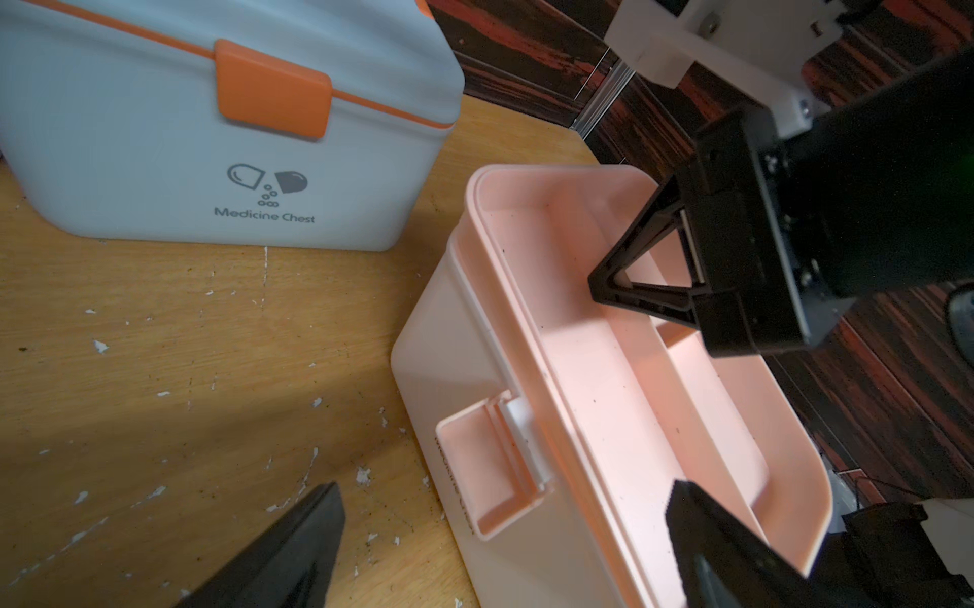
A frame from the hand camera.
Sideways, where's the lid seen at [377, 45] compared to the fingertips, in meters? Number only. Positive means right. -> -0.063
How far to go forward till I'm level with the lid seen at [377, 45], in meters? Number only. -> 0.154
